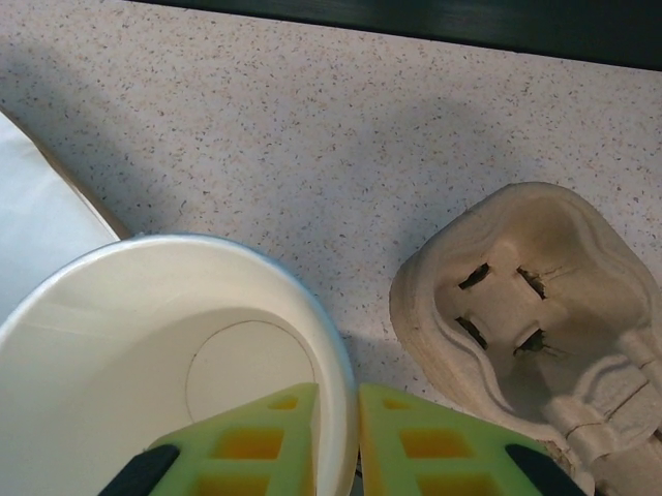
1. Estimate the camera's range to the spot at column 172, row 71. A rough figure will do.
About 34 cm from the camera.
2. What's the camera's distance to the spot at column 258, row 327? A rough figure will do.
Roughly 16 cm.
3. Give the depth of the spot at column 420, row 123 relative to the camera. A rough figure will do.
I'd say 32 cm.
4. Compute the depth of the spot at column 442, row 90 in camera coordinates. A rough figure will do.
Around 33 cm.
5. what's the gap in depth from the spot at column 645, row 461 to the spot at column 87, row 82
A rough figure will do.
12 cm farther.
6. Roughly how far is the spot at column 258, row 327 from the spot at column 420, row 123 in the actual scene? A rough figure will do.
Straight line: 23 cm.
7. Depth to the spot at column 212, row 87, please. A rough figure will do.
Estimated at 33 cm.
